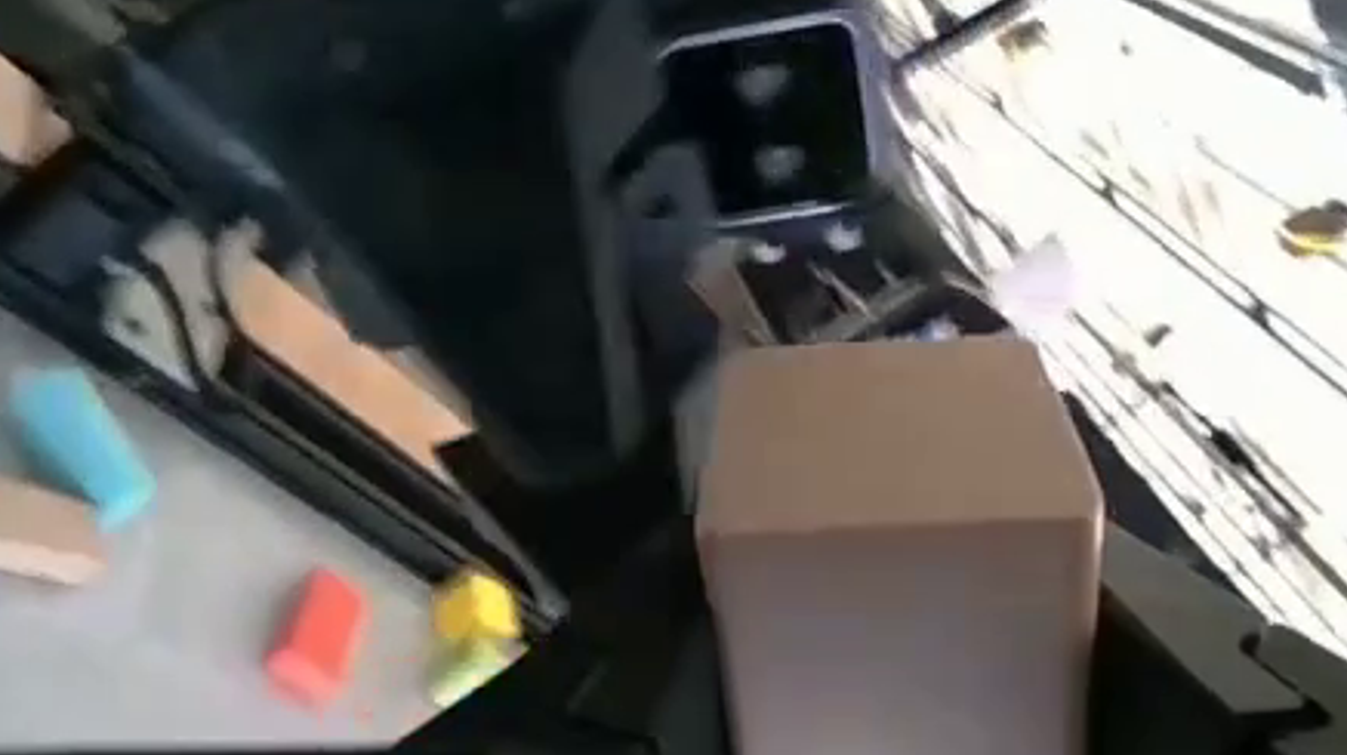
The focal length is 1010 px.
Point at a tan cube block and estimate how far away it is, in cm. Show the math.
Location: (901, 500)
Edges: (707, 577), (1095, 577)
Size in pixels = 1095 - 707 = 388 px
Actual size ≈ 3.0 cm
Distance = focal length · actual size / size in pixels = 1010 · 3.0 / 388 = 7.8 cm
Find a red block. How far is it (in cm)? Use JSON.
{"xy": [312, 657], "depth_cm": 44.1}
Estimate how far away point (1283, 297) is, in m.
3.872
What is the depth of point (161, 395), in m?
0.476
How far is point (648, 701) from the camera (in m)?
0.063
